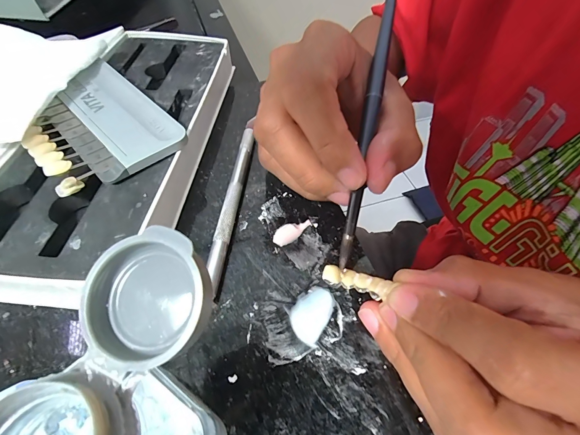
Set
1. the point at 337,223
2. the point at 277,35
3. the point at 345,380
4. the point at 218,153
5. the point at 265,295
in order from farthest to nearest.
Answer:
the point at 277,35, the point at 218,153, the point at 337,223, the point at 265,295, the point at 345,380

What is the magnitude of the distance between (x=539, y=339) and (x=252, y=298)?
104 millimetres

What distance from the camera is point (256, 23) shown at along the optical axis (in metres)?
1.057

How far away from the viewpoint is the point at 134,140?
158 millimetres

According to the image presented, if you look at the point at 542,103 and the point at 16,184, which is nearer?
the point at 16,184

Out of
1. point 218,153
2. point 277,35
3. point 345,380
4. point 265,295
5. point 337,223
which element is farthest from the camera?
point 277,35

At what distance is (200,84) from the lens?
0.204m

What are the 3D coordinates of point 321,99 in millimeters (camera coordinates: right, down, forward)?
(12, -45, 116)

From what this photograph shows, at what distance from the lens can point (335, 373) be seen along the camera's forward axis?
0.124m

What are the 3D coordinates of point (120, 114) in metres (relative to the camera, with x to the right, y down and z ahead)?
(-0.094, -0.057, 0.169)

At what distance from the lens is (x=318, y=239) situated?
0.162m

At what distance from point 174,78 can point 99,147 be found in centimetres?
8.1

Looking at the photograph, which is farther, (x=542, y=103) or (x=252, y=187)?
(x=542, y=103)

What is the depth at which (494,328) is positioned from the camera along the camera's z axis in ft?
0.273

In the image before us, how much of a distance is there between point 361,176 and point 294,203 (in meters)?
0.056

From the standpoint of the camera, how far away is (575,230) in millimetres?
196

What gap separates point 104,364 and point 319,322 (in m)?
0.089

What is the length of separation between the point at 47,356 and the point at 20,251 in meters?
0.045

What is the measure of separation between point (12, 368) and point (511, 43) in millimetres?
336

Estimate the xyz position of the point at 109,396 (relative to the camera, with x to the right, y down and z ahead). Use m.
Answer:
(-0.037, 0.037, 0.062)

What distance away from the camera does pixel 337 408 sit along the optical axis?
0.382 feet

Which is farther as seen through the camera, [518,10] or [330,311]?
[518,10]

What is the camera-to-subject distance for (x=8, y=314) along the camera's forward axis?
0.438 feet
